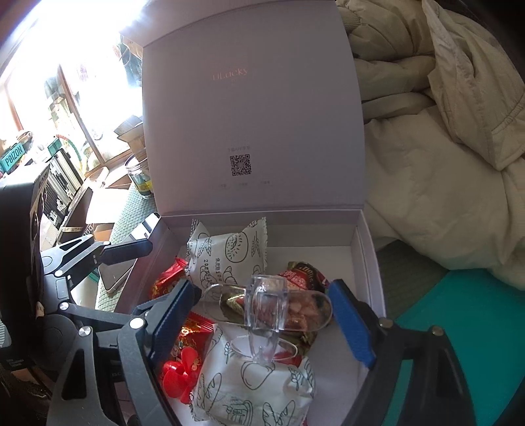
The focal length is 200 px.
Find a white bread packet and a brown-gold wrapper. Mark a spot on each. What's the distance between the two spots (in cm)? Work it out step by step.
White bread packet: pixel (230, 252), depth ≈ 17.2 cm
Brown-gold wrapper: pixel (302, 275), depth ≈ 14.1 cm
Gap across the image ≈ 5.8 cm
Depth gap = 17.2 − 14.1 = 3.1 cm
Total distance = √(gap across the image² + depth gap²) = √(5.8² + 3.1²) = 6.6 cm
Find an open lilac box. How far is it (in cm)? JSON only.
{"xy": [367, 256], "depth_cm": 14.9}
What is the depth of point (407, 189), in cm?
15.5
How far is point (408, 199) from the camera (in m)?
0.155
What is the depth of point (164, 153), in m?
0.188
